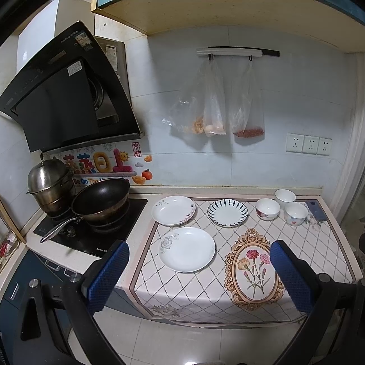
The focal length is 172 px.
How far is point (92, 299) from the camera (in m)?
0.06
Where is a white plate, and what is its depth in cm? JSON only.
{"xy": [187, 249], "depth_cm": 62.5}
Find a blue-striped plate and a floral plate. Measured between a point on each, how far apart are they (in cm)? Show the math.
Blue-striped plate: at (227, 212), depth: about 78.8 cm
Floral plate: at (174, 210), depth: about 82.3 cm
Offset across the image: about 25.5 cm
Depth offset = 82.3 - 78.8 = 3.5 cm
Straight-line distance = sqrt(offset across the image^2 + depth offset^2) = sqrt(25.5^2 + 3.5^2) = 25.7 cm
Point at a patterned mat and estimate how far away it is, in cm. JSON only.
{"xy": [296, 233], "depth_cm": 63.6}
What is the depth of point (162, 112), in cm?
69.8
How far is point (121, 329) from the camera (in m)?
0.87
